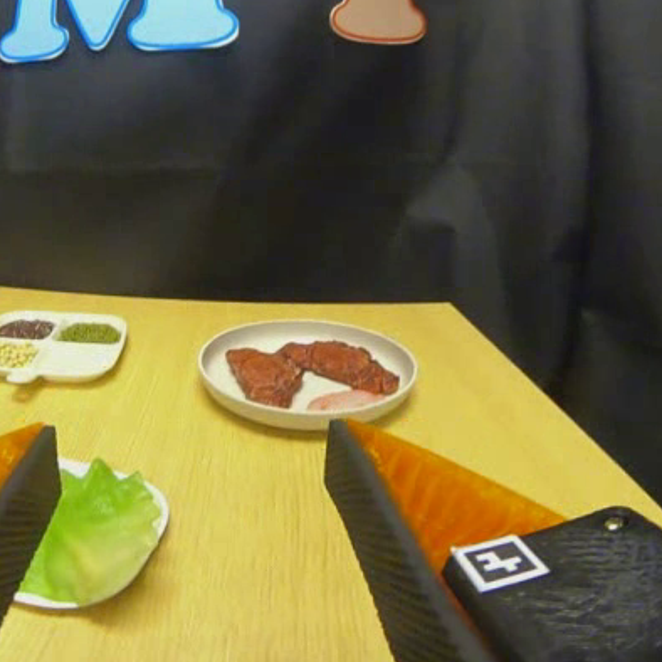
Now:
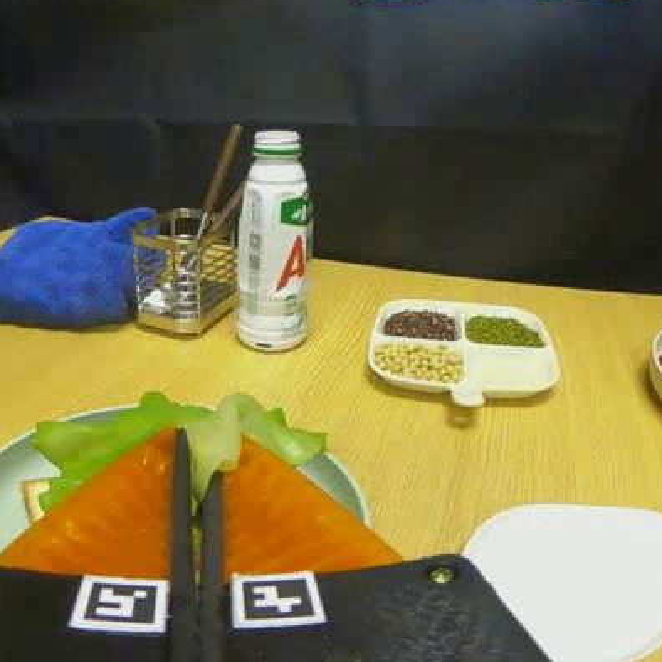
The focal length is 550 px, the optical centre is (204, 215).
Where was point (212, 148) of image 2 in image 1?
out of view
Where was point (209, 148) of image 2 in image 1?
out of view
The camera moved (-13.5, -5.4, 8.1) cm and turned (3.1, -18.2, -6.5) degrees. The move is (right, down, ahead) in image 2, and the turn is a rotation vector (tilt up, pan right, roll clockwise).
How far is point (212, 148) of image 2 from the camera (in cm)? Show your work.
Same point in image 1: out of view, so can't triangulate
Depth by eye ≈ 76.8 cm
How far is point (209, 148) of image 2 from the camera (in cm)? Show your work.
Same point in image 1: out of view, so can't triangulate
Depth by eye ≈ 77.2 cm
